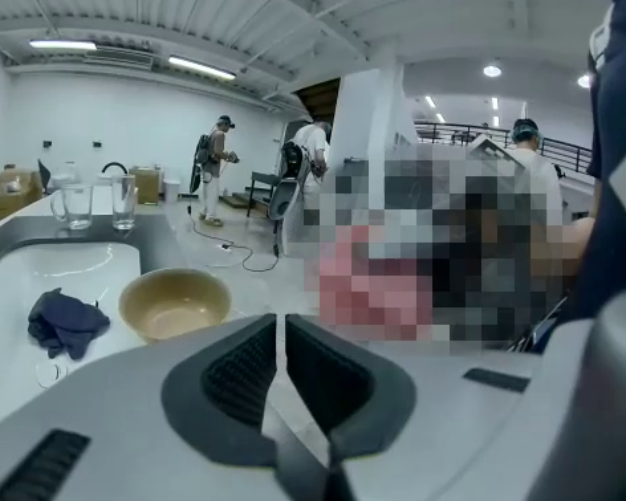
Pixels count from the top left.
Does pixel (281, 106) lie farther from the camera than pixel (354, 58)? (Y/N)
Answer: Y
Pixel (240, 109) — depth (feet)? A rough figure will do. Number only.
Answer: 12
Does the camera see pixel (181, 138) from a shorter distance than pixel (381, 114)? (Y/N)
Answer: N
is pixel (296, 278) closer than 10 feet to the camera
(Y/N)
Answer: Y
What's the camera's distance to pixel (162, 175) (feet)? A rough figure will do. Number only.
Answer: 10
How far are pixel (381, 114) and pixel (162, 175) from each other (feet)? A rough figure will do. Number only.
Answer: 13
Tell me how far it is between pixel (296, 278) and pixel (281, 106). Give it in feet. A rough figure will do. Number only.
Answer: 14
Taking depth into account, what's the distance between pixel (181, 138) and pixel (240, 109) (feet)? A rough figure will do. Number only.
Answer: 5
